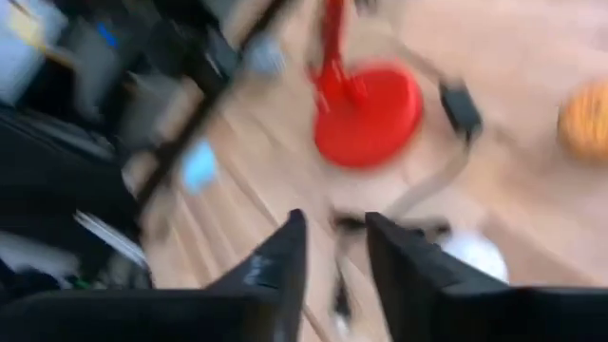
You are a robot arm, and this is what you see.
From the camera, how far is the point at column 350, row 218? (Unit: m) 0.353
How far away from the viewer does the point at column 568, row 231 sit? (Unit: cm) 24.2
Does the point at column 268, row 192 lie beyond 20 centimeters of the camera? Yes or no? yes
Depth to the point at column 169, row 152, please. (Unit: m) 0.669
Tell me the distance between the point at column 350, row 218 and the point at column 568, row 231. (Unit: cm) 19.5
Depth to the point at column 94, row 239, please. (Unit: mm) 667
